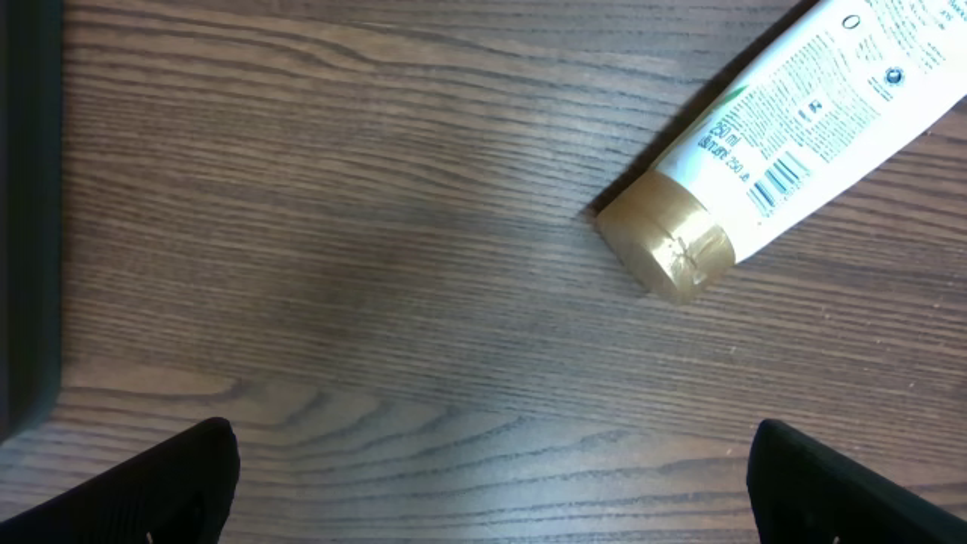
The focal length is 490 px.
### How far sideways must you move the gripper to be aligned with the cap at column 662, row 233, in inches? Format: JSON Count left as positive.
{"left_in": -2.4}

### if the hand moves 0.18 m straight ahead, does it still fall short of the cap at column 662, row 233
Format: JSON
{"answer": false}

